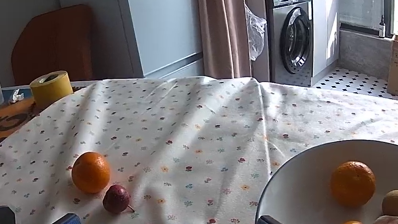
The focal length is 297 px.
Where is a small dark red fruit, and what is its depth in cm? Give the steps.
Location: (116, 199)
Opposite edges: (112, 185), (120, 213)
Size in the image = √((120 - 112)² + (213 - 185)²) = 29 px
Actual size ≈ 2.7 cm
Depth = focal length · actual size / size in the image = 297 · 2.7 / 29 = 27.7 cm
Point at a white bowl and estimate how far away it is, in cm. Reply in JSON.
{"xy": [285, 179], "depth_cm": 22.3}
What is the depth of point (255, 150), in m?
0.317
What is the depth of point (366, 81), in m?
2.024
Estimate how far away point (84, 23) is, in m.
1.020
